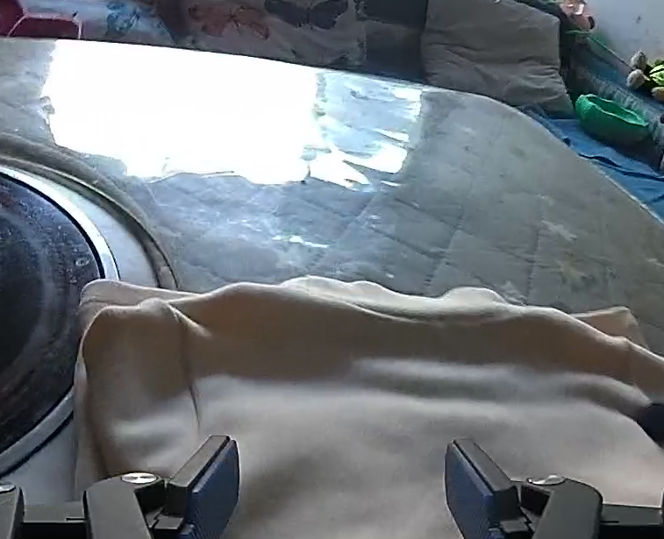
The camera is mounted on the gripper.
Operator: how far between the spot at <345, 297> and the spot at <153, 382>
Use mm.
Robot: approx. 94 millimeters
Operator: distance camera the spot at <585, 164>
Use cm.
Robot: approx. 63.0 centimeters
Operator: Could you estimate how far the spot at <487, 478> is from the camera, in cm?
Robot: approx. 11.4 centimeters
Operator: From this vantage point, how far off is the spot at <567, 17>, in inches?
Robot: approx. 92.7 inches
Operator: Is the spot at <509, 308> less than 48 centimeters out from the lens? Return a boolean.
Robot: true
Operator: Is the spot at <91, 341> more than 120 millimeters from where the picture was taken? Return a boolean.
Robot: true
